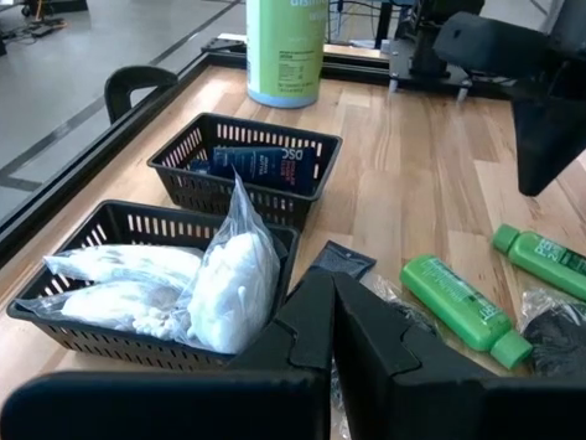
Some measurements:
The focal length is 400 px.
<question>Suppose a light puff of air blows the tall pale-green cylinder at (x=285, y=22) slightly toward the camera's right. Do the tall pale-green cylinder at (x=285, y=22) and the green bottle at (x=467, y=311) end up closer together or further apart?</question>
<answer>Closer together.</answer>
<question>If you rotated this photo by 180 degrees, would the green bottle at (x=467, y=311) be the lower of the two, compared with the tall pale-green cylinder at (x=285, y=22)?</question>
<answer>No.</answer>
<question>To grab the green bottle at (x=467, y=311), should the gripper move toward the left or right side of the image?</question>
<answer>Right.</answer>
